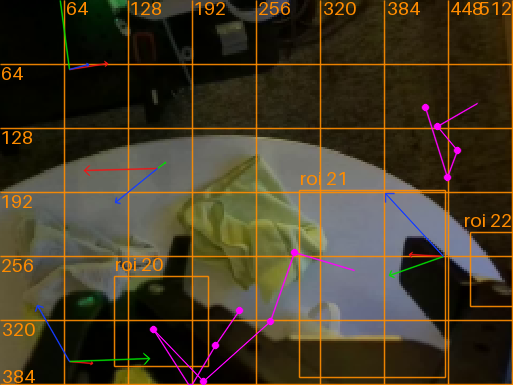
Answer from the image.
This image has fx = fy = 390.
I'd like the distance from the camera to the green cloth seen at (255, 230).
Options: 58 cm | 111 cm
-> 58 cm
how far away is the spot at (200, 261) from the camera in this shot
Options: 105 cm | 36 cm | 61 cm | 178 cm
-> 61 cm
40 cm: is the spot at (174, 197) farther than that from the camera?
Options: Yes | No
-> Yes
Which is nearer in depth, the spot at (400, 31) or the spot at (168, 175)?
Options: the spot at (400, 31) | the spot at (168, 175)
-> the spot at (168, 175)
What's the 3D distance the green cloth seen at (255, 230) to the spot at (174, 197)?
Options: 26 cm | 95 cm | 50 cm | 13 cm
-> 13 cm
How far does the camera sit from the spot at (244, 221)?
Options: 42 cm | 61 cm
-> 61 cm
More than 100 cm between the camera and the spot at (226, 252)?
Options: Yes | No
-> No
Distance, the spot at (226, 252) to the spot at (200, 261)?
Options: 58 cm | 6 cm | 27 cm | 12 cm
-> 6 cm
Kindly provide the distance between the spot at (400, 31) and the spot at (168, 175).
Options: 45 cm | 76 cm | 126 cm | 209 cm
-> 126 cm
